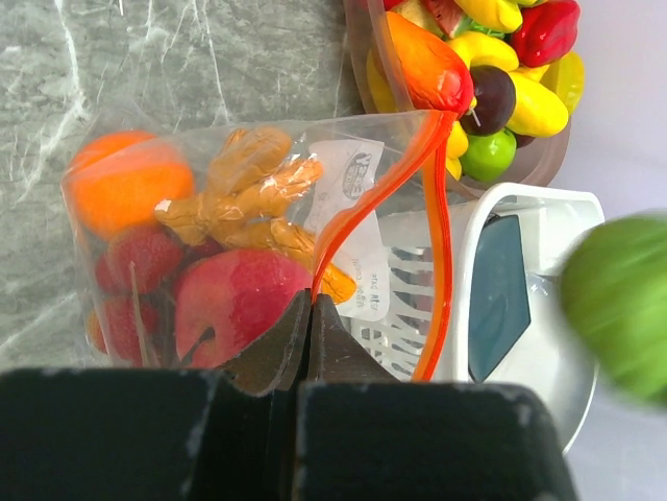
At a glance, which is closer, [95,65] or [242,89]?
[95,65]

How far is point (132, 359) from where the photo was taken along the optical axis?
0.237 meters

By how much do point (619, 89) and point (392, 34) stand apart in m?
0.455

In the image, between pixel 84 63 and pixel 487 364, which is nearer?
pixel 84 63

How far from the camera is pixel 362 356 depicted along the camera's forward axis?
88mm

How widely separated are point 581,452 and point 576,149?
1.709 ft

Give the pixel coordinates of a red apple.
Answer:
(235, 303)

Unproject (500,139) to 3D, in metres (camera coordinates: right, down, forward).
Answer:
(0.213, -0.144, 0.512)

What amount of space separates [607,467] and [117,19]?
904 mm

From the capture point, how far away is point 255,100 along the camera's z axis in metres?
0.377

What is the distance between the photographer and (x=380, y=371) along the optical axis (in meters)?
0.079

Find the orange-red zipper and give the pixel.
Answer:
(365, 204)

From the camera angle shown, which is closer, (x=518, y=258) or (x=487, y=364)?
(x=487, y=364)

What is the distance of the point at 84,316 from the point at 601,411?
77.1cm

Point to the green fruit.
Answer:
(617, 303)

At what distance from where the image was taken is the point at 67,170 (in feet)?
0.848

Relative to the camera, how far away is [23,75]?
262mm

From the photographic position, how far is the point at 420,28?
0.357 metres

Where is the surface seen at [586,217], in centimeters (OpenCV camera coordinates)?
(34.5, -4.8, 54.8)

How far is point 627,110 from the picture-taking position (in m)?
0.599
